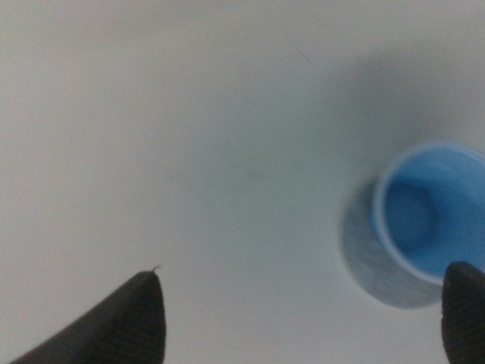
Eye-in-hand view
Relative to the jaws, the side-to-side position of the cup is 9 cm to the right.
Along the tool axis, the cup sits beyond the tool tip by 15 cm.
